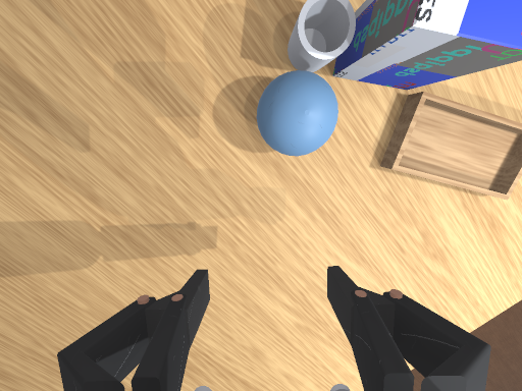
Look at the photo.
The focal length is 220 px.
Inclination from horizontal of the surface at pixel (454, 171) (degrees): 0
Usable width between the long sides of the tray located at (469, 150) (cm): 5.5
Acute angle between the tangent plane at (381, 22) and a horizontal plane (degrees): 90
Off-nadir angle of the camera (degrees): 17
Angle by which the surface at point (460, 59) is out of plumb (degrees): 0
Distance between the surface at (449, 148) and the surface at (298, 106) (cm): 16.5
